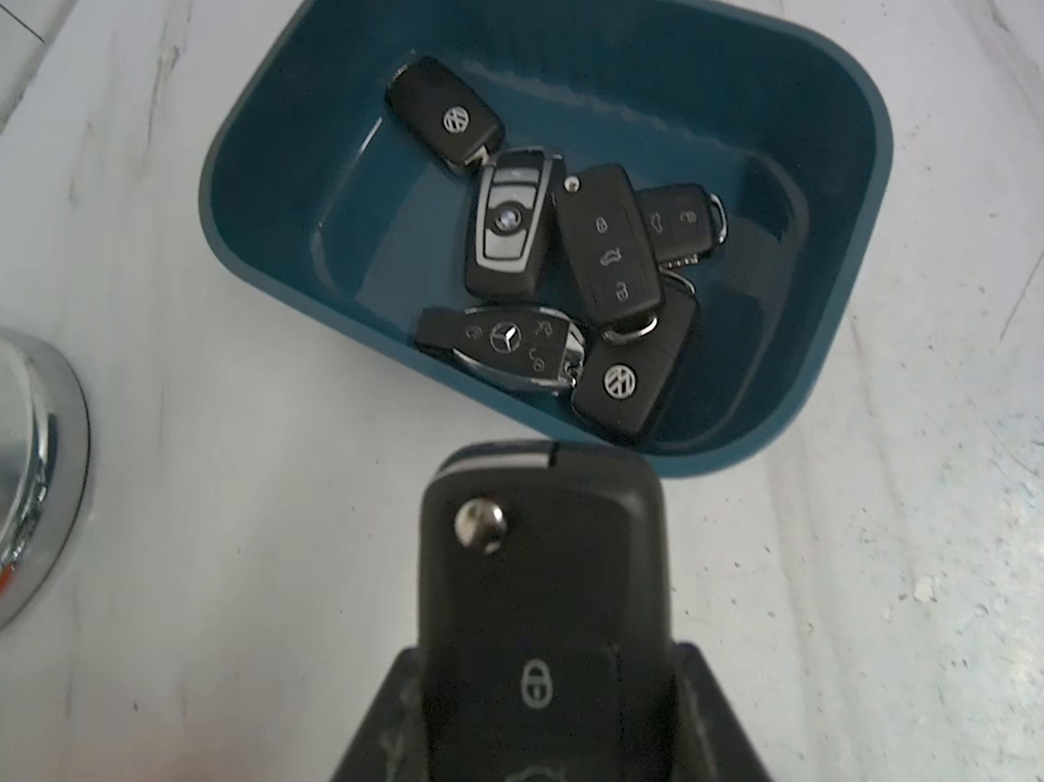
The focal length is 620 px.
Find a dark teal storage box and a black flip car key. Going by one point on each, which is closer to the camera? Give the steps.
Dark teal storage box: pixel (643, 76), depth: about 27.7 cm
Black flip car key: pixel (545, 598), depth: about 7.4 cm
Comparison: 7.4 < 27.7
Answer: black flip car key
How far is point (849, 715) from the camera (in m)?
0.211
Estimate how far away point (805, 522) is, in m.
0.231
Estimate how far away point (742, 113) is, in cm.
26.8
